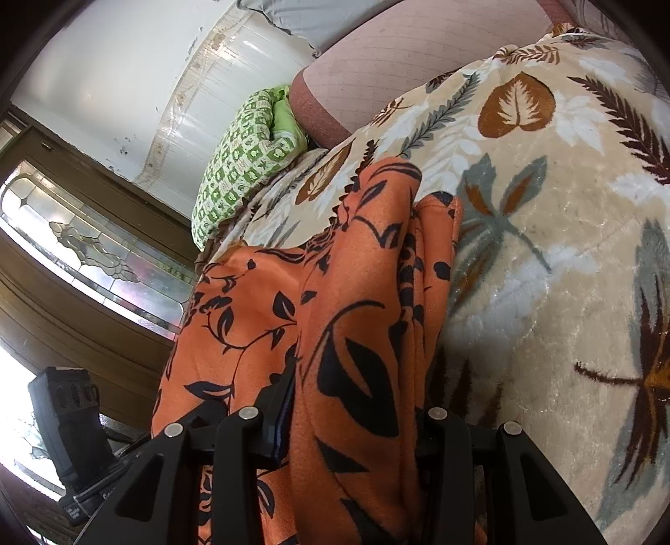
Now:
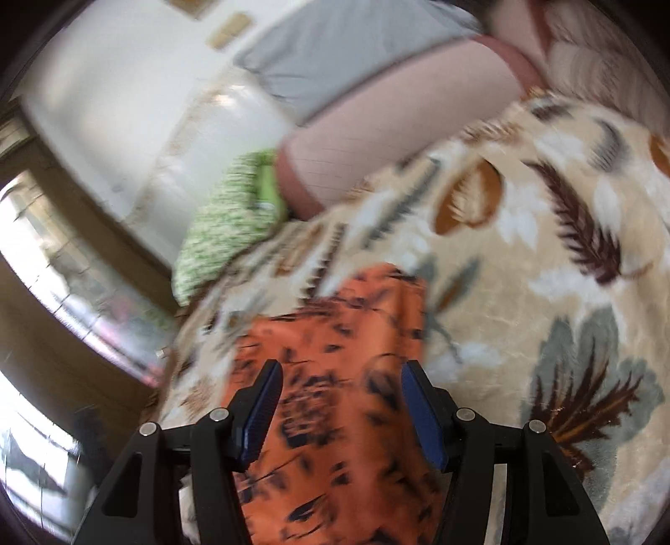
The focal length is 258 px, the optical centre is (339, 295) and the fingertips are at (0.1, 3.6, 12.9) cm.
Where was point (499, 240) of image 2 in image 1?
[561, 141]
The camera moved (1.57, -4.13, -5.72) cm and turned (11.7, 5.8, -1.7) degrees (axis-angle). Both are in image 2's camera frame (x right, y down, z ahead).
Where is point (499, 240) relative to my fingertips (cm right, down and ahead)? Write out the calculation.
Match in image 1: (561, 141)
Lens distortion: too large to triangulate
Depth by eye ≈ 23.3 cm
Right of the camera ≈ 17.2 cm
Down from the camera ≈ -5.9 cm
Offset = (right, down, depth) - fingertips = (17.2, -5.9, 23.3) - (0.1, 3.6, 12.9) = (17.1, -9.5, 10.4) cm
Between the fingers? no
